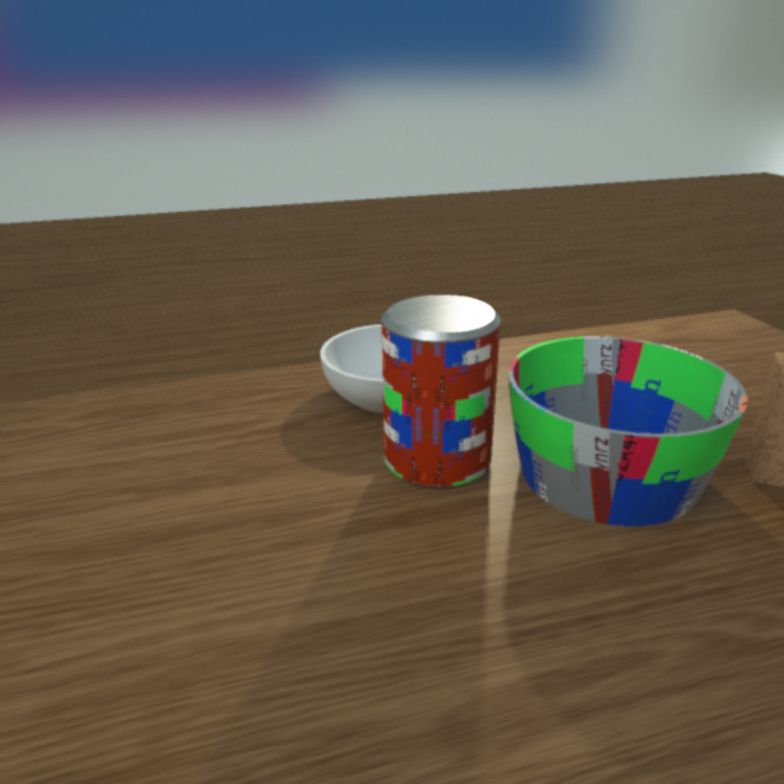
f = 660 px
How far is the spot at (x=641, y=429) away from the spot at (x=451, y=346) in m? 0.185
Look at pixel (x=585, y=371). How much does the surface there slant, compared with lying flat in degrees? 80
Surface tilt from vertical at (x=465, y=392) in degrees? 0
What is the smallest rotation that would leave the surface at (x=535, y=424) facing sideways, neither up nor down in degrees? 8
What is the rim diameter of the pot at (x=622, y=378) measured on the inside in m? 0.136
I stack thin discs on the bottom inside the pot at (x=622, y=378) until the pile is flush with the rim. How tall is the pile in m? 0.068
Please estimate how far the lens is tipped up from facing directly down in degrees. 63
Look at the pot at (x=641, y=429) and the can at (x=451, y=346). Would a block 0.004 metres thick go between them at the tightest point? yes
